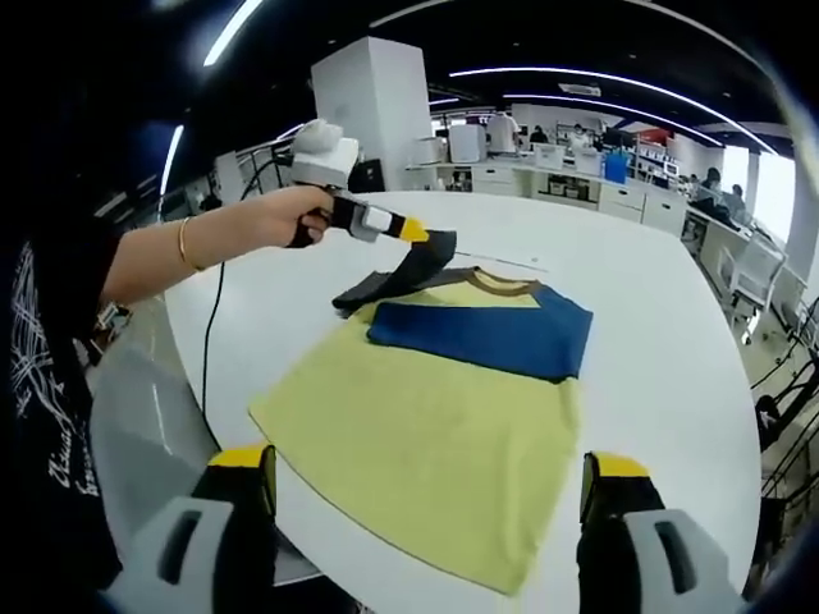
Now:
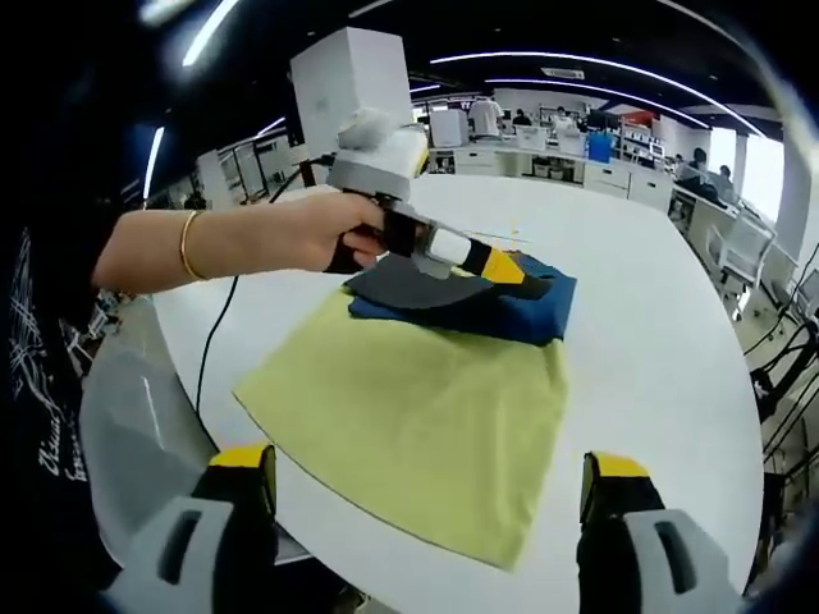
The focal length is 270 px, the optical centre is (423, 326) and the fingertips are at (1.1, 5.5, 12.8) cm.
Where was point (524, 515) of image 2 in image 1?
[530, 545]
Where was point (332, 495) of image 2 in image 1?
[342, 517]
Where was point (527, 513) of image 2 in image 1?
[534, 542]
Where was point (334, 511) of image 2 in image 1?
[346, 533]
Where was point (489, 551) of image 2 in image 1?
[495, 579]
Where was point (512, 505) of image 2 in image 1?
[519, 535]
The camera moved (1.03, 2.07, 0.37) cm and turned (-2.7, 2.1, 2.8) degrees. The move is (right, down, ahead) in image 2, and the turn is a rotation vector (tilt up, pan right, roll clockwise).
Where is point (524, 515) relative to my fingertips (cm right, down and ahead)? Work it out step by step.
In image 1: (530, 545)
Lens distortion: too large to triangulate
Estimated depth ≈ 16.4 cm
Right of the camera ≈ 8.0 cm
Down from the camera ≈ 15.0 cm
Offset = (right, down, depth) - fingertips = (8.0, 15.0, 16.4) - (1.1, 5.5, 12.8) = (6.9, 9.5, 3.6) cm
Between the fingers? no
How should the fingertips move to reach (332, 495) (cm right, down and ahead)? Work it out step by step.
In image 1: (342, 517)
Lens distortion: too large to triangulate
Estimated depth ≈ 19.7 cm
Right of the camera ≈ -8.2 cm
Down from the camera ≈ 15.1 cm
Offset = (right, down, depth) - fingertips = (-8.2, 15.1, 19.7) - (1.1, 5.5, 12.8) = (-9.3, 9.6, 6.9) cm
Between the fingers? no
